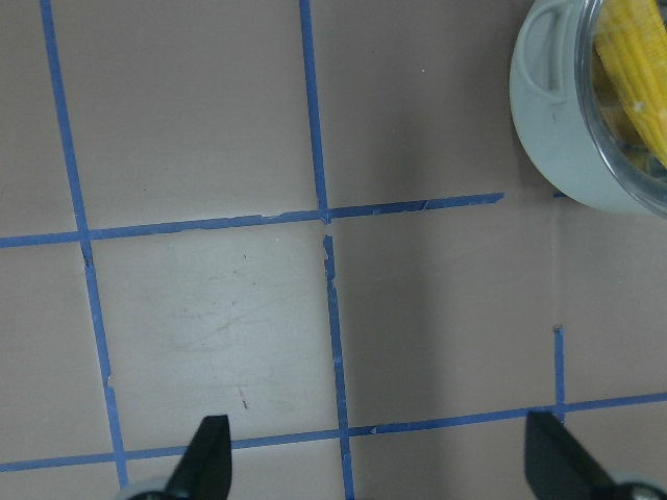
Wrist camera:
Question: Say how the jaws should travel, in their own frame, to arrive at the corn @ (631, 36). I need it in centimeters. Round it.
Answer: 22 cm to the right / 20 cm up / 25 cm forward

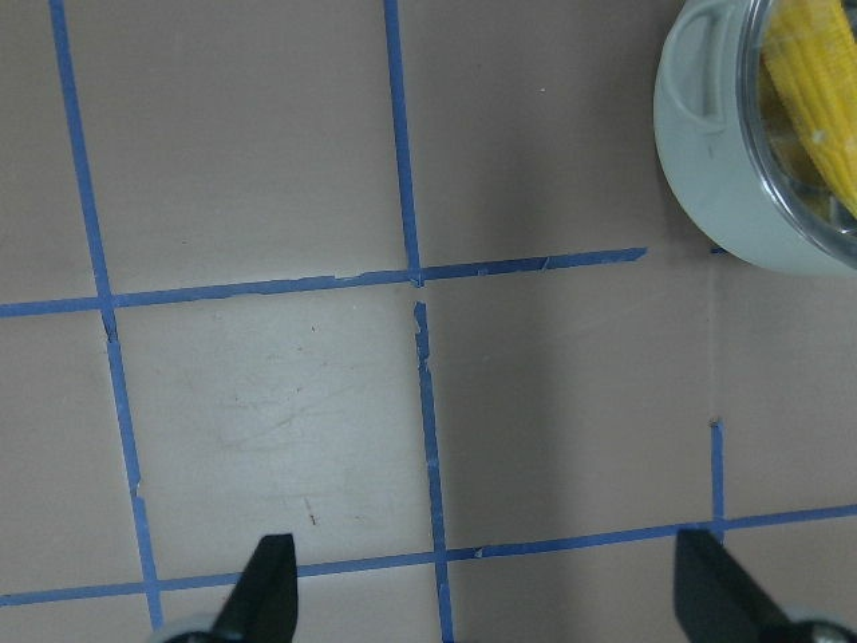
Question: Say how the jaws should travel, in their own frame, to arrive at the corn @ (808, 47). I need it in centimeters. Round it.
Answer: 22 cm to the right / 20 cm up / 25 cm forward

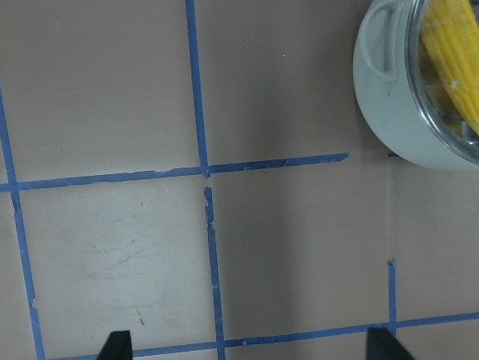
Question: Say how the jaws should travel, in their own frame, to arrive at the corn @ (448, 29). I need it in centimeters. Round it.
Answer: 22 cm to the right / 20 cm up / 25 cm forward

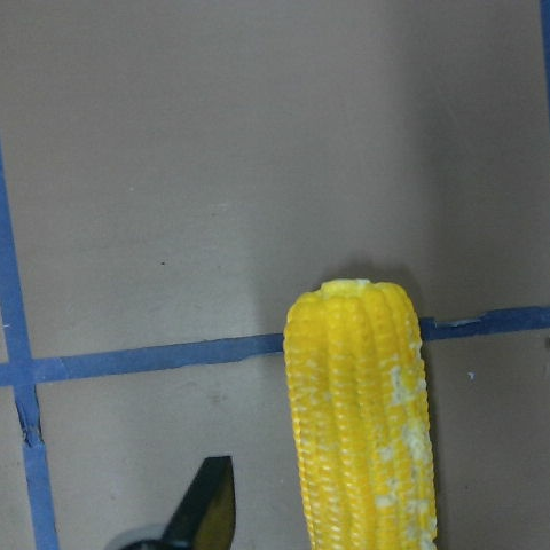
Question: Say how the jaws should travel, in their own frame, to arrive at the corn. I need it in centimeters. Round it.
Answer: 1 cm to the left / 2 cm up / 2 cm forward

